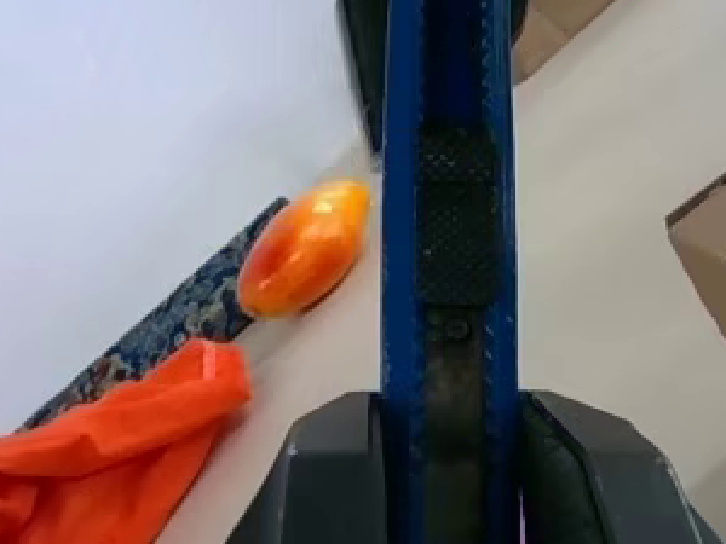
Tell me the distance from the viewpoint to the surface at column 257, row 397. Use m. Just the number. 0.534
Next, the distance between the surface at column 712, row 197 and the blue cutter @ column 446, row 240. Use m. Just the number. 0.122
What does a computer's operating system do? It manages the computer's hardware and lets other programs run on it.
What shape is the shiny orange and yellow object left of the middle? It is a rounded oval that narrows towards one end.
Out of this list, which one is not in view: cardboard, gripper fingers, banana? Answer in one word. Banana
camera to the blue cutter @ column 446, row 240 distance pls
Use m. Just the number. 0.098
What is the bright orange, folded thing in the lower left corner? a piece of cloth
